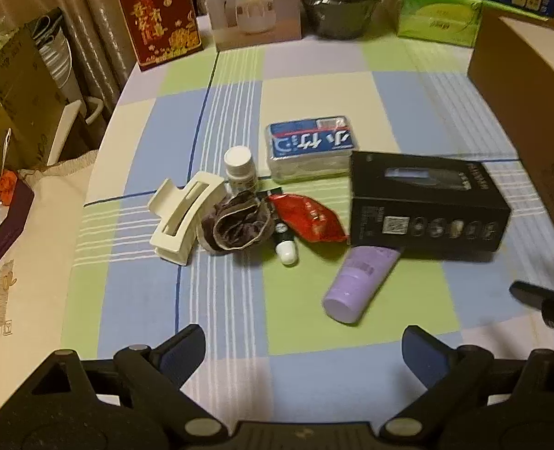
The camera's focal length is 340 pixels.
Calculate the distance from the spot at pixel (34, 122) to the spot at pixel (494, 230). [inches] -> 47.4in
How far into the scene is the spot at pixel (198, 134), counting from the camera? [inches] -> 14.9in
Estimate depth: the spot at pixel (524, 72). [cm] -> 27.5cm
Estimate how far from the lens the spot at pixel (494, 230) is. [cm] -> 22.7cm
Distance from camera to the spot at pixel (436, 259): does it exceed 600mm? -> no
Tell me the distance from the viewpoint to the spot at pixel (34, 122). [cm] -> 87.1cm
